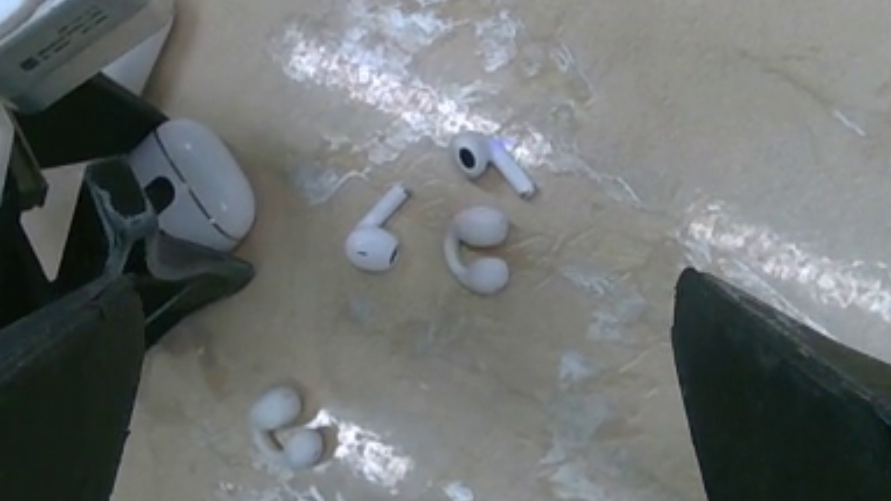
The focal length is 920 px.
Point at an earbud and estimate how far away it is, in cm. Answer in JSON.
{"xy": [474, 150], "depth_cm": 29.5}
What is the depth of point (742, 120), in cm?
28.6
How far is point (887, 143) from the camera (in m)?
0.271
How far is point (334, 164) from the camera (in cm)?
32.8
